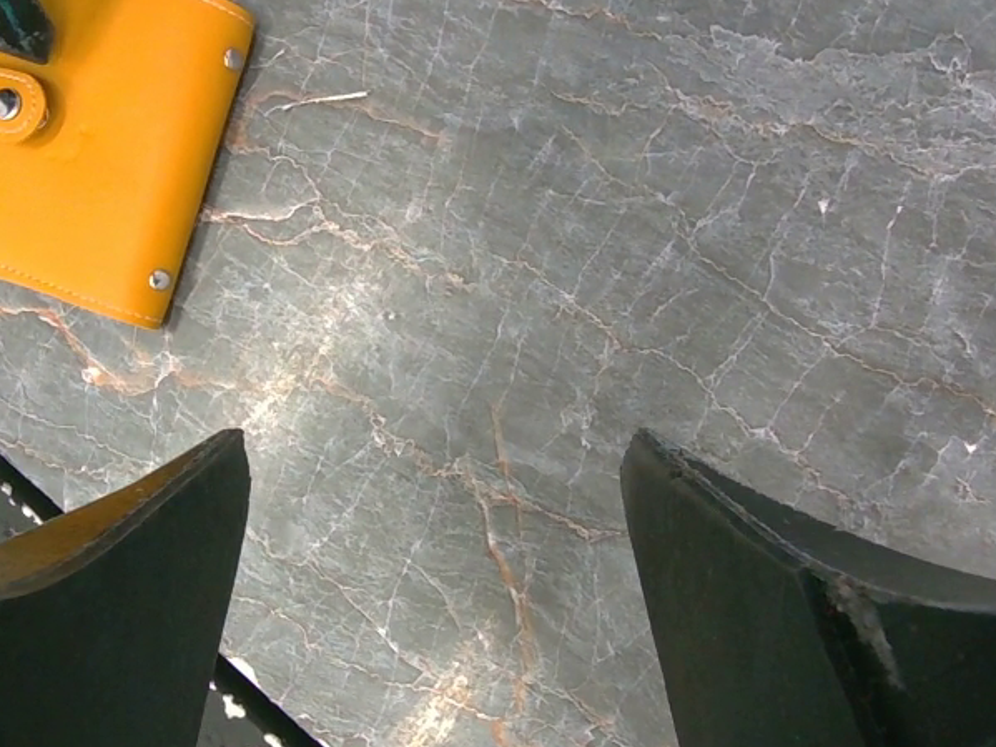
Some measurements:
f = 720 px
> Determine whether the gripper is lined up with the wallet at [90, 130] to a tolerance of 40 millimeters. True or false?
false
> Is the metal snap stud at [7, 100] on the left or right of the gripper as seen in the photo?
left
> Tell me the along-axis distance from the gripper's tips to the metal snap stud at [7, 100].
about 11.6 centimeters
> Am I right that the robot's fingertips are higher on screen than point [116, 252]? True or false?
false
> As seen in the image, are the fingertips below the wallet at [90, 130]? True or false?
true
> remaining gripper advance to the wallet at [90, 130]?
about 11.3 centimeters
